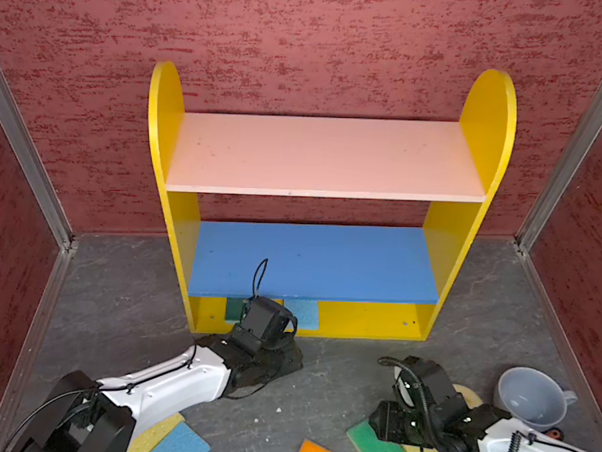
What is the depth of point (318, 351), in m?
1.027
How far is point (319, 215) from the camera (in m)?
1.219
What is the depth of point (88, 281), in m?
1.150
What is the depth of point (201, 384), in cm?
60.0
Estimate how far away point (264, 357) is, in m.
0.747
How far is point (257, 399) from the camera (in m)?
0.953
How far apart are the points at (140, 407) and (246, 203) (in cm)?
76.9
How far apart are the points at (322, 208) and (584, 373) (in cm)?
69.3
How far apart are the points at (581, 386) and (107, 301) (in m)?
1.060
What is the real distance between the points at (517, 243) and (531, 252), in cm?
4.5
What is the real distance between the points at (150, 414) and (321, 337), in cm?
56.5
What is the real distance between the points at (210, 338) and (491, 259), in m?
0.832
